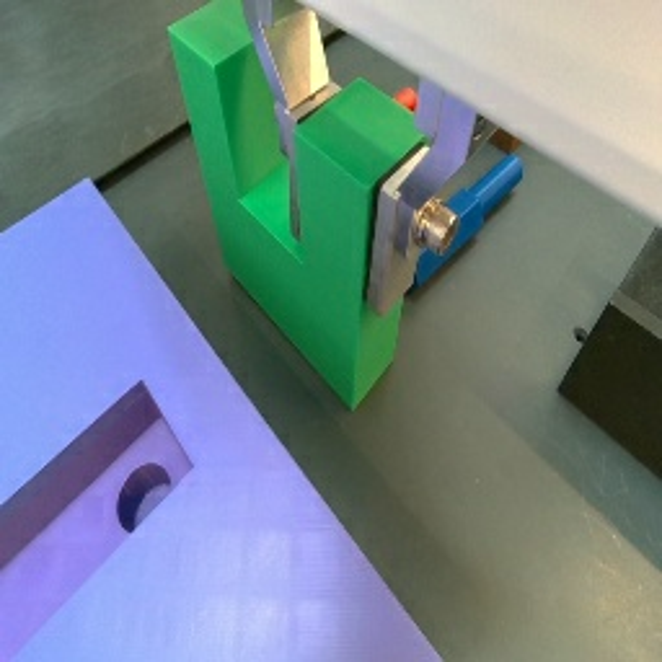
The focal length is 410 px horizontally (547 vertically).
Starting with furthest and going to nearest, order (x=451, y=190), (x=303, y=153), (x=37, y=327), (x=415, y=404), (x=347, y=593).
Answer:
(x=451, y=190) > (x=415, y=404) > (x=37, y=327) > (x=303, y=153) > (x=347, y=593)

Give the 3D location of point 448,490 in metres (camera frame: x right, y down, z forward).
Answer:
(0.053, 0.049, 0.170)

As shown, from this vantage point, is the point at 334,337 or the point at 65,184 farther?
the point at 65,184

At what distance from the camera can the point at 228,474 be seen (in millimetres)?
121

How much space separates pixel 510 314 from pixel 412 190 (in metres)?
0.12

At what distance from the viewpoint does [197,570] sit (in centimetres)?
10.9

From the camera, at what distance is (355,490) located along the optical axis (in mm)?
172

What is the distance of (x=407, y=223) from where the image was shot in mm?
117

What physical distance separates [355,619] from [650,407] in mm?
136

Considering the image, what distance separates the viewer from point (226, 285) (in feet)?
0.76

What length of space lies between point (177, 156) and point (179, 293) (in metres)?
0.10

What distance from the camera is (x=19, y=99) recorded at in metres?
0.25

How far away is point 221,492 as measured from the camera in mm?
119

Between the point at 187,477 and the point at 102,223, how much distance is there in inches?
4.13

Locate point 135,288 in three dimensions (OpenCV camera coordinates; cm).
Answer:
(-7.4, -1.3, 15.9)

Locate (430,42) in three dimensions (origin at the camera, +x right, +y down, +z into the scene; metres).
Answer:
(0.019, -0.038, 0.070)

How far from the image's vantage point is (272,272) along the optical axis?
19.2cm

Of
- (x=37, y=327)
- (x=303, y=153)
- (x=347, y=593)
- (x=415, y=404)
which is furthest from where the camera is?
(x=415, y=404)

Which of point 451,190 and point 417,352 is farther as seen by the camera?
point 451,190

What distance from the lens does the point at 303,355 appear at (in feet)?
0.67

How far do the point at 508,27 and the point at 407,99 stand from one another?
237 mm

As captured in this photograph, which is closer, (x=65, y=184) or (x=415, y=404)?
(x=415, y=404)
